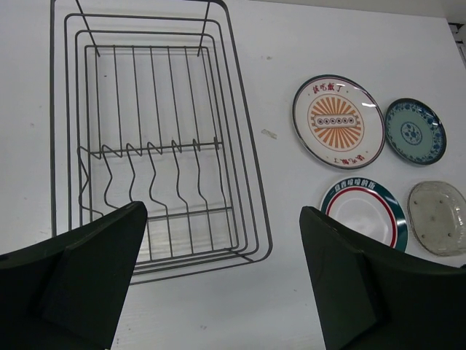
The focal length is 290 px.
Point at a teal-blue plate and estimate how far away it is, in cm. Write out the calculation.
Position in the image: (415, 130)
Edge pixels: (389, 106), (441, 158)
Span in pixels = sqrt((441 - 389)**2 + (158 - 106)**2) = 74 px
Physical span ~ 15.1 cm
Distance = focal length * physical span / span in pixels = 290 * 15.1 / 74 = 59.2 cm
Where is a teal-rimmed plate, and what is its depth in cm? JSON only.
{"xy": [360, 203], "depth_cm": 52.9}
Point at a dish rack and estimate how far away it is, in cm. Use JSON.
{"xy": [151, 127], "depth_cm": 48.0}
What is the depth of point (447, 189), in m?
0.579
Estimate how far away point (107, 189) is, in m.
0.436
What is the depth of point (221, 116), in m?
0.516
